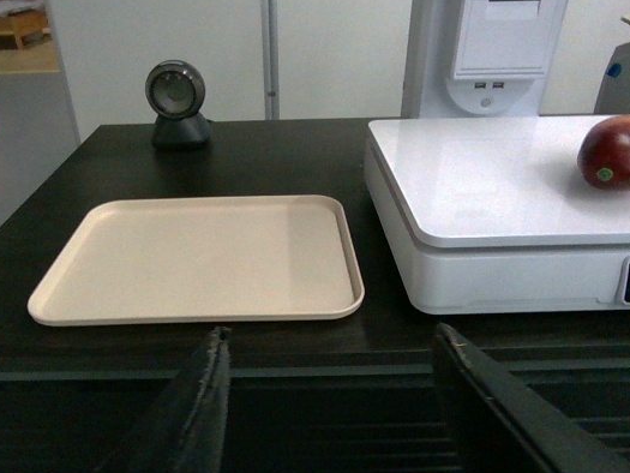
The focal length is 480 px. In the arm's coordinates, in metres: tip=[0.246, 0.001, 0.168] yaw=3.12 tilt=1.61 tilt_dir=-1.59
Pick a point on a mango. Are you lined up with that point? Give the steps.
Mango: pixel (618, 151)
Where the gripper would land if lowered straight down: below the image
Offset right in the image: about 0.263 m
Offset up in the image: about 0.295 m
Image right, in the arm's axes = (cos(yaw), sin(yaw)) = (cos(3.12), sin(3.12)) = (-1.000, 0.022)
Image up, in the arm's axes = (-sin(yaw), cos(yaw)) = (-0.022, -1.000)
Move = offset right * image right + offset up * image up = 0.263 * (-1.000, 0.022) + 0.295 * (-0.022, -1.000) = (-0.269, -0.289) m
Goal = tip + move = (0.246, 0.001) + (-0.269, -0.289) = (-0.023, -0.288) m
Length of the move = sqrt((-0.269)^2 + (-0.289)^2) = 0.395 m
Lined up (within 0.02 m)? 0.395 >= 0.02, so no
